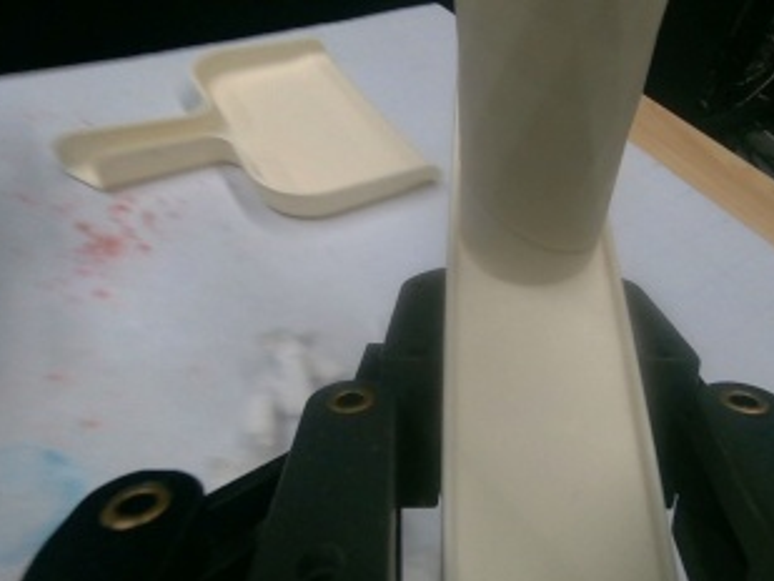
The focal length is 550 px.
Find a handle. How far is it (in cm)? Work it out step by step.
Pixel: (113, 156)
Opposite edges: (67, 166), (221, 135)
Span in pixels = sqrt((221 - 67)**2 + (166 - 135)**2) = 157 px
Real span ~ 8.3 cm
Distance from the camera = focal length * real span / span in pixels = 550 * 8.3 / 157 = 29.1 cm
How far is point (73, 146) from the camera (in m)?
0.29
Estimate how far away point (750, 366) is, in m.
0.27
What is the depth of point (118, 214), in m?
0.28
